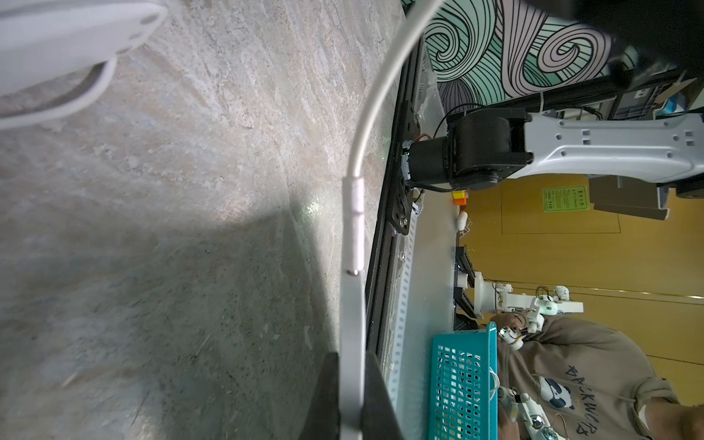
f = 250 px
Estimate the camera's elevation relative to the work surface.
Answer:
The camera is at 5.5 in.
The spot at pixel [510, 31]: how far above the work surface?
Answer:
Its height is 5.9 in.
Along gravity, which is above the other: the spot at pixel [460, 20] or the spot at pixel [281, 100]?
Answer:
The spot at pixel [460, 20] is higher.
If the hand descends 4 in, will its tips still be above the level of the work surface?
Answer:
No.
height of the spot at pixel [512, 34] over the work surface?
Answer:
Its height is 6.0 in.
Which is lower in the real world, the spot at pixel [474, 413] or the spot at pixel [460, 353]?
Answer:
It's the spot at pixel [460, 353].
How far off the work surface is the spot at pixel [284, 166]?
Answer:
It's 0.0 in up.
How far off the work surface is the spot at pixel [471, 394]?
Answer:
It's 3.0 in up.
